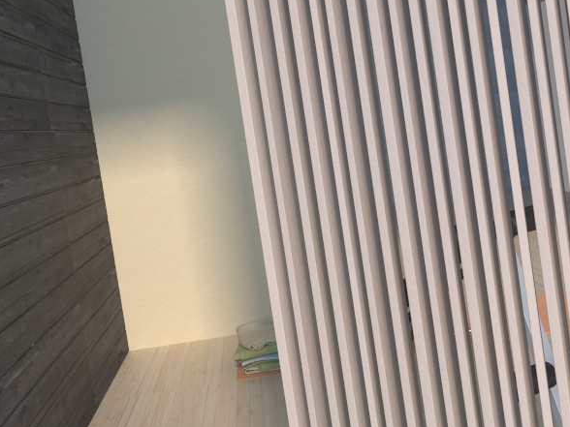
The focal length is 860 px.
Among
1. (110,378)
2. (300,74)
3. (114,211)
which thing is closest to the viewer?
(300,74)

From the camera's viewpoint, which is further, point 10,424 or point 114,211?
point 114,211

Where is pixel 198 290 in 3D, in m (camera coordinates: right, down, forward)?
(-0.49, 0.44, 4.88)

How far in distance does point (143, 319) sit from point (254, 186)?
12.2ft

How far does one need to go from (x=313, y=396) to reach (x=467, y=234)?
34 centimetres

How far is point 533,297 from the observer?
1327 millimetres

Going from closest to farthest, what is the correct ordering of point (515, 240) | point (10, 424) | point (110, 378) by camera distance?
point (10, 424)
point (110, 378)
point (515, 240)

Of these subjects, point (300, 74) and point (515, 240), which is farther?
point (515, 240)

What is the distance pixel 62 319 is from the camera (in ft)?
11.4

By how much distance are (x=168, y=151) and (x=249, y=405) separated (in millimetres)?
1713

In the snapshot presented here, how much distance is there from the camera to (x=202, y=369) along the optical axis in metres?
4.29

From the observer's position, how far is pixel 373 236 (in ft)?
4.38

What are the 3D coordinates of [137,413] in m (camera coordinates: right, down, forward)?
(-0.64, 0.86, 3.73)

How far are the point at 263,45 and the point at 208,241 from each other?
11.9 feet

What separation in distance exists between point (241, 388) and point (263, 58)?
9.17ft

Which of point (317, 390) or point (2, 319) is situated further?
point (2, 319)

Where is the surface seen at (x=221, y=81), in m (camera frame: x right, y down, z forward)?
(-0.36, -0.74, 4.77)

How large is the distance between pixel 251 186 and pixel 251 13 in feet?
11.7

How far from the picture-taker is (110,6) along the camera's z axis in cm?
470

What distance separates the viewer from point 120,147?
479 cm

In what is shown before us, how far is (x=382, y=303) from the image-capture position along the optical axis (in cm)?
134

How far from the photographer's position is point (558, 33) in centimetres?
130

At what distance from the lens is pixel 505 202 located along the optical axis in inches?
53.0
